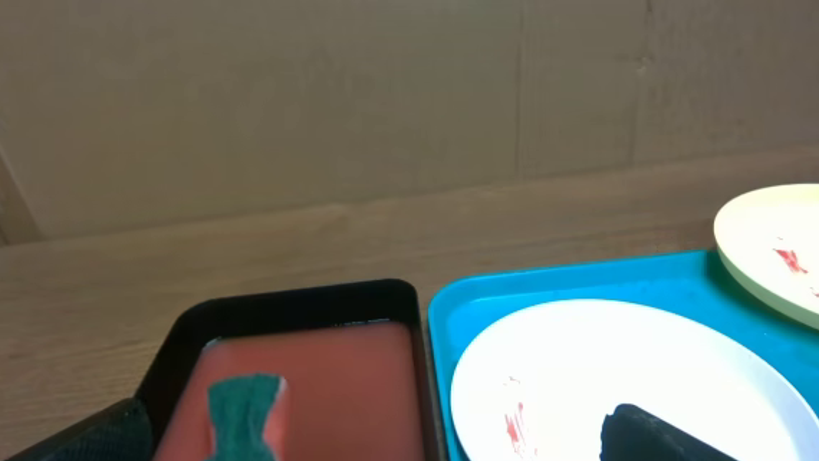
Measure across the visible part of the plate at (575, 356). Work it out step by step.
Real size: about 18.6 cm
Edge pixels: (453, 415), (800, 397)
Apparent size = sqrt((800 - 453)^2 + (415 - 397)^2) = 347 px
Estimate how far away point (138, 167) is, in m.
0.59
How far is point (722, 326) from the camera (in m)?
0.33
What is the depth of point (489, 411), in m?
0.28
